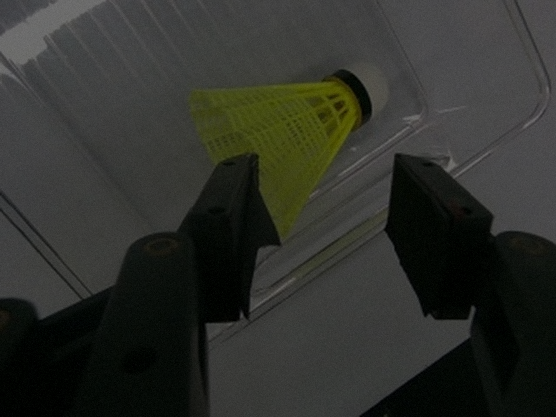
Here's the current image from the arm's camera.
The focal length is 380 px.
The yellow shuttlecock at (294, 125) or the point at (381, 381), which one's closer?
I'd say the yellow shuttlecock at (294, 125).
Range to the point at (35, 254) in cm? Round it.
I'd estimate 18 centimetres.
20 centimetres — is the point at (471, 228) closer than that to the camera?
Yes
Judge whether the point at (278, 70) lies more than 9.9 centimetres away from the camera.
Yes
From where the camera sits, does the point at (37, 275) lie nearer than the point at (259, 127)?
No
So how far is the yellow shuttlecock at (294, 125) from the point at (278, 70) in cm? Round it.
Straight line: 5 centimetres.
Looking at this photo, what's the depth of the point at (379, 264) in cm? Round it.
It's roughly 20 centimetres from the lens.
